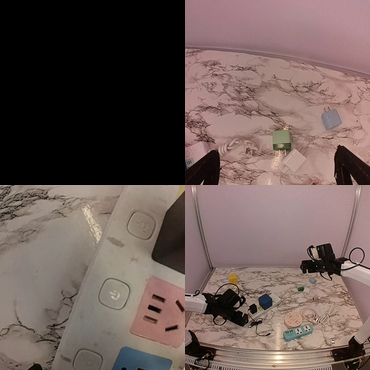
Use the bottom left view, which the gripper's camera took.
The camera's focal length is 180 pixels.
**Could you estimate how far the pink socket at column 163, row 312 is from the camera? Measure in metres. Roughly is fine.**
about 0.09m

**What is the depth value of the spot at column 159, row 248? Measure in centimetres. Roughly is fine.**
about 8cm

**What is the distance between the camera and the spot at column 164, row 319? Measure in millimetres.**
about 90mm

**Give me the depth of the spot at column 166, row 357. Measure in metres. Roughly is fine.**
about 0.09m

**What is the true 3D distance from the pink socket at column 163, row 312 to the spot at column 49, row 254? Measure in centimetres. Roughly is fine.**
about 9cm

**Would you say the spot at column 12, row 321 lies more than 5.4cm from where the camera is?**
yes

